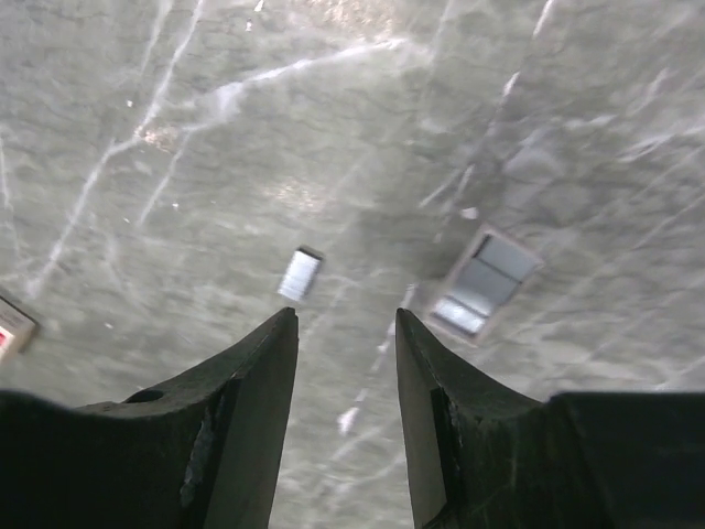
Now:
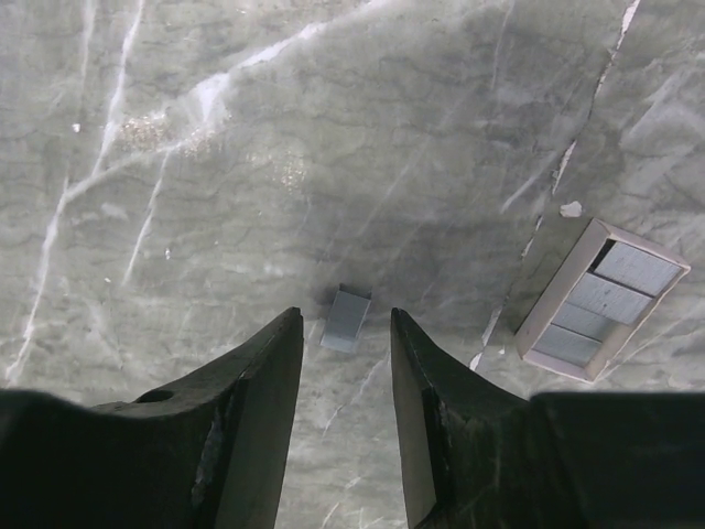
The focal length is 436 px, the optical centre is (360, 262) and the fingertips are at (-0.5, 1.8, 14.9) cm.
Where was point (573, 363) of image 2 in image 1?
[463, 331]
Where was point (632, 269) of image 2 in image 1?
[504, 259]
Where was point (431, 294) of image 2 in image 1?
[365, 265]
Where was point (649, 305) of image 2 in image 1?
[516, 289]
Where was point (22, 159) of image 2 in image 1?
[85, 120]
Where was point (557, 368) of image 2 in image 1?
[453, 335]
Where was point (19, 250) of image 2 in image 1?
[64, 187]
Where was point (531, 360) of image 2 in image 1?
[432, 325]
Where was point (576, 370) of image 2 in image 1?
[466, 338]
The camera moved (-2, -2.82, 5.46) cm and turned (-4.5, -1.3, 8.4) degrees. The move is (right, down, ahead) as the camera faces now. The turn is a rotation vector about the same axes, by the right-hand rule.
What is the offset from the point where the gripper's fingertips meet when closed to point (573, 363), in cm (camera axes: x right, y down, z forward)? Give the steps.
In image 1: (463, 331)
Lens distortion: small
Without the rotation = (463, 331) rotated by (4.5, 1.3, -8.4) degrees = (479, 280)
Parallax in x = 479 − 573 = -94 px
Pixels from centre = 479 − 360 = 119 px
Depth = (focal length × move right − pixels from centre × move ahead) ÷ parallax = (436 × (-2) − 119 × 5.46) ÷ (-94) = (-872 − 649.74) ÷ (-94) = -1521.74 ÷ (-94) = 16.2 cm
Right of the camera = (x − centre x) × depth ÷ focal length = (573 − 360) × 16.2 ÷ 436 = 7.9 cm
Down from the camera = (y − centre y) × depth ÷ focal length = (363 − 262) × 16.2 ÷ 436 = 3.8 cm
From the fingertips = (right, down, depth) − fingertips = (7.9, 3.8, 16.2) − (-0.5, 1.8, 14.9) = (8.4, 2.0, 1.3) cm
Is that point where the fingertips would close? no
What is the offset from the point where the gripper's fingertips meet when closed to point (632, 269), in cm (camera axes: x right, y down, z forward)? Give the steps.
In image 1: (504, 259)
Lens distortion: small
Without the rotation = (504, 259) rotated by (4.5, 1.3, -8.4) degrees = (511, 203)
Parallax in x = 511 − 632 = -121 px
Pixels from centre = 511 − 360 = 151 px
Depth = (focal length × move right − pixels from centre × move ahead) ÷ parallax = (436 × (-2) − 151 × 5.46) ÷ (-121) = (-872 − 824.46) ÷ (-121) = -1696.46 ÷ (-121) = 14.0 cm
Right of the camera ≈ 8.9 cm
Down from the camera ≈ 0.2 cm
From the fingertips = (right, down, depth) − fingertips = (8.9, 0.2, 14.0) − (-0.5, 1.8, 14.9) = (9.4, -1.6, -0.9) cm
Is that point where the fingertips would close? no
